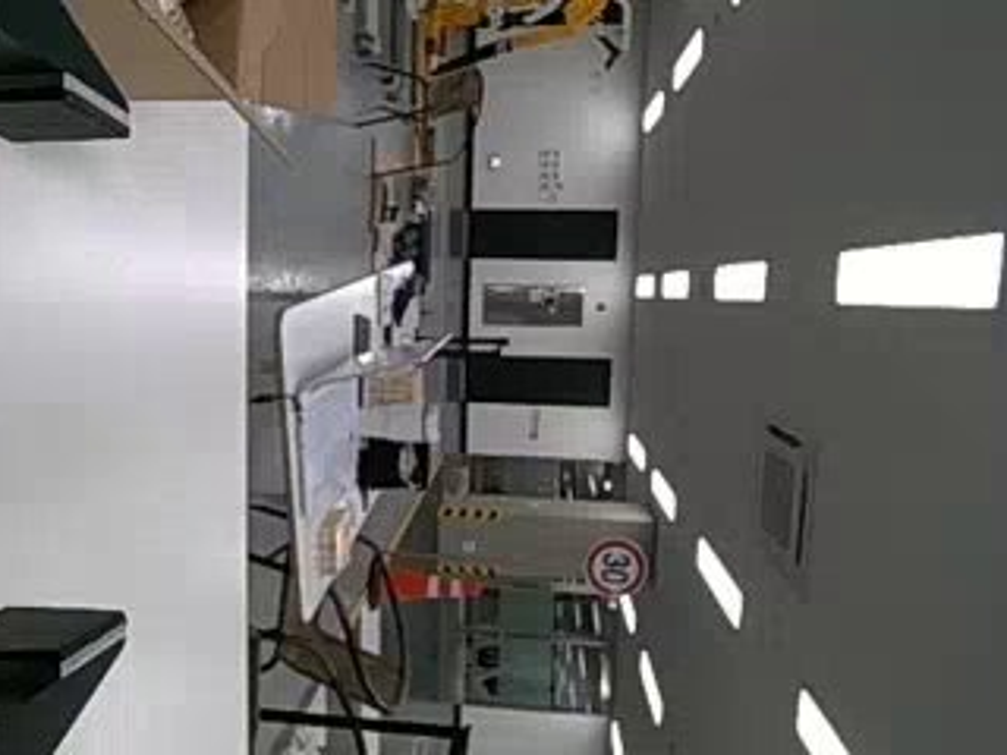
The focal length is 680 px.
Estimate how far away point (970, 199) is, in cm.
254.7
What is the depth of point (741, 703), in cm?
499.4
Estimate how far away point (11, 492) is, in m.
0.408
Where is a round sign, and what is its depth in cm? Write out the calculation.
Location: (615, 564)
Edges: (586, 569), (646, 569)
Size in the image = 646 − 586 = 60 px
Real size ≈ 43.9 cm
Depth = focal length × real size ÷ size in the image = 680 × 43.9 ÷ 60 = 497.5 cm
